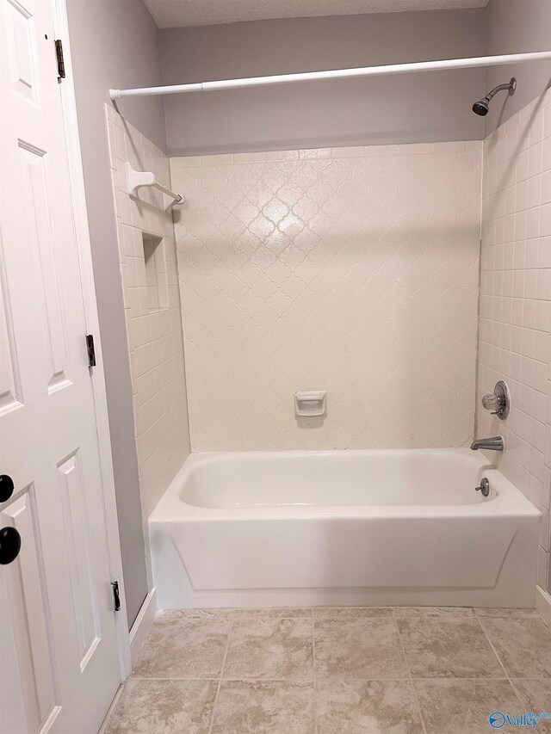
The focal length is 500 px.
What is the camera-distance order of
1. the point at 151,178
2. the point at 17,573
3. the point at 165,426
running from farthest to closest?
1. the point at 165,426
2. the point at 151,178
3. the point at 17,573

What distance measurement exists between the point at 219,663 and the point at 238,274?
1860 millimetres

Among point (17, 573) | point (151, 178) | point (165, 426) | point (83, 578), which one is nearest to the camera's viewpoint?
point (17, 573)

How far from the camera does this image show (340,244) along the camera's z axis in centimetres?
272

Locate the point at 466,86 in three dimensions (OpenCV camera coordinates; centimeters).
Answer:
(98, -144, 257)

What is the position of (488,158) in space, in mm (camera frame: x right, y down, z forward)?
(1081, -1057, 2539)

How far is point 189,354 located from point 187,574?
120 centimetres

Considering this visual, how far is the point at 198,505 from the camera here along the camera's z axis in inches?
107

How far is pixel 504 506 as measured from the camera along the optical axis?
2.12 metres

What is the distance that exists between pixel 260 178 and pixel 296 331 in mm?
849

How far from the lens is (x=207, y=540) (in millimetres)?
2170

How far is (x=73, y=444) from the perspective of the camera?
1.47m

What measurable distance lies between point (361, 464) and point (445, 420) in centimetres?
54

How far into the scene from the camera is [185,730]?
63.1 inches

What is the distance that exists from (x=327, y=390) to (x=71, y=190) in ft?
5.79

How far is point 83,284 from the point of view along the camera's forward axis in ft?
5.10

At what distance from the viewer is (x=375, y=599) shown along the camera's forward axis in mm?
2186

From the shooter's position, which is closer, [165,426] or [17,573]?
[17,573]

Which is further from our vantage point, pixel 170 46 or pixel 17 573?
pixel 170 46

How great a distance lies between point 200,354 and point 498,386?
158cm

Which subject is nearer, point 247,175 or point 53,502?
point 53,502

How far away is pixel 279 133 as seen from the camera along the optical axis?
8.71ft

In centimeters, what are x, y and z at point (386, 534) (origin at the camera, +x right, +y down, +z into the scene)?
(47, 71, 213)
